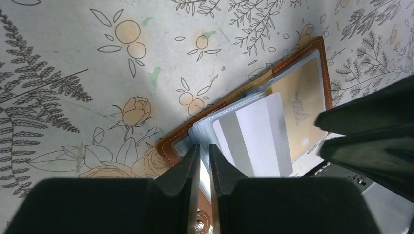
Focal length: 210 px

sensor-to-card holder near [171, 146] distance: 14.2 cm
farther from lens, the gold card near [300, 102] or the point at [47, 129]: the gold card near [300, 102]
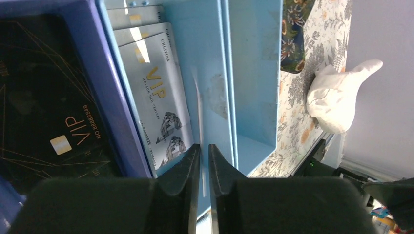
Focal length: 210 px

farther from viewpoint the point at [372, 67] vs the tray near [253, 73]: the point at [372, 67]
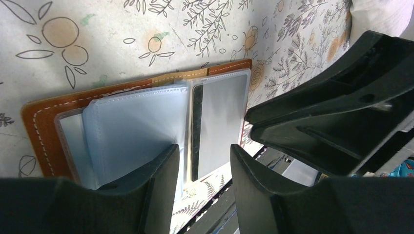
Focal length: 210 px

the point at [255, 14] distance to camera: 16.4 cm
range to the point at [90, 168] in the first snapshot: 12.5 cm
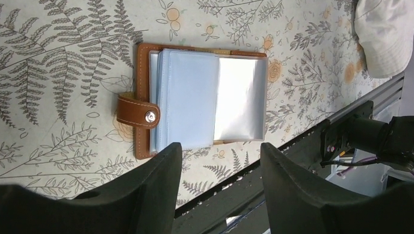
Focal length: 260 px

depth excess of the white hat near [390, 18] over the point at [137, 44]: 17.9 cm
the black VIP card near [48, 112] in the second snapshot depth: 12.5 cm
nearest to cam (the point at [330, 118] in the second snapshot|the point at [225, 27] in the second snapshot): the point at [225, 27] in the second snapshot
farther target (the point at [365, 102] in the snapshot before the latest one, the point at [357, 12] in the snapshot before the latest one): the point at [357, 12] in the snapshot before the latest one
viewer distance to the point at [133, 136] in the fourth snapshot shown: 23.6 cm
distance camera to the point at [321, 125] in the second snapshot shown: 49.7 cm
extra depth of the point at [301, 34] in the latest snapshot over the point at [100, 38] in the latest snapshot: 14.6 cm
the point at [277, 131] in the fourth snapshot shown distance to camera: 36.6 cm
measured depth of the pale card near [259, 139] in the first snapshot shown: 16.8 cm
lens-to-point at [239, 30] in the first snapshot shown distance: 13.6 cm
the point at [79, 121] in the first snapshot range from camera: 11.3 cm
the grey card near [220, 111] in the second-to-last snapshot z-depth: 16.4 cm
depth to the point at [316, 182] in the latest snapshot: 8.3 cm
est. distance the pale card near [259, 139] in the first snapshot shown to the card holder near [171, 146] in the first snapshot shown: 7.0 cm
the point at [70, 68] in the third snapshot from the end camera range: 12.8 cm
